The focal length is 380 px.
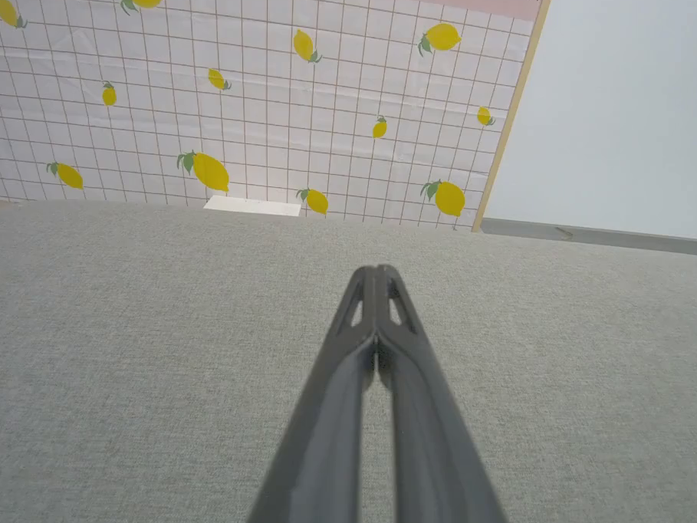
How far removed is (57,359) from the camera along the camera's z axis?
23.3 centimetres

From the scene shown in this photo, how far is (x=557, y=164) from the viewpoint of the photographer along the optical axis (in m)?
1.08

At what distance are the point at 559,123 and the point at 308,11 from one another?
28.90 inches

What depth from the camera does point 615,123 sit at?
1.01 meters

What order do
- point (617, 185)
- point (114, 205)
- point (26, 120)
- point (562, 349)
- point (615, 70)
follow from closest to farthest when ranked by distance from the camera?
point (562, 349)
point (114, 205)
point (26, 120)
point (615, 70)
point (617, 185)

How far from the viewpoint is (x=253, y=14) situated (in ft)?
2.37

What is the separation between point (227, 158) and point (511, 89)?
66.7 cm

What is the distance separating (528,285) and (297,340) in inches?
9.02

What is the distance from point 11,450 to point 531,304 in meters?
0.36

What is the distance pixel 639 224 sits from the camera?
3.905 feet

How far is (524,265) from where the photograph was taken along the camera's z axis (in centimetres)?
38.6

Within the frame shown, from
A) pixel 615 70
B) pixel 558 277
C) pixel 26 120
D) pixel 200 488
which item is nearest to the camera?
pixel 200 488

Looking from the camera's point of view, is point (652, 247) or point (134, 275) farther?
point (652, 247)

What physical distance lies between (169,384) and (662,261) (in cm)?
56.1

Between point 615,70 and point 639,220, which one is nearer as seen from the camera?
point 615,70

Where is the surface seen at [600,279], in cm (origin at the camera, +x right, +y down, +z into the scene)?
(26.5, 1.9, 38.2)

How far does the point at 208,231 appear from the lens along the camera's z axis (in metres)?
0.38

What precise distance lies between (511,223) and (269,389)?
1141 millimetres

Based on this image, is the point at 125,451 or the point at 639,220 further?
the point at 639,220

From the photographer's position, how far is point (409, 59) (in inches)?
30.41

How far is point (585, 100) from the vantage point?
3.205 ft

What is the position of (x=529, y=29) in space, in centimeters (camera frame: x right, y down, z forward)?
(37.4, -48.1, 74.1)

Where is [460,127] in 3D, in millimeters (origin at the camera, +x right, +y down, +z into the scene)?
(258, -311, 850)
